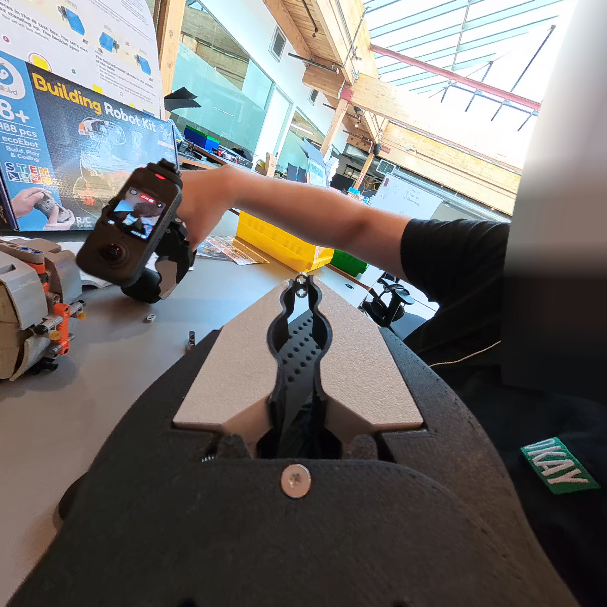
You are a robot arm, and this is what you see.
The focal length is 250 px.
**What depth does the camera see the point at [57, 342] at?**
It's 23cm away.

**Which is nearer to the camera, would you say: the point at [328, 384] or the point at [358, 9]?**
That would be the point at [328, 384].

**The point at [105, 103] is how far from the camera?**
The point at [105, 103] sits about 44cm away.

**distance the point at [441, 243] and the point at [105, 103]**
They're about 60cm apart.

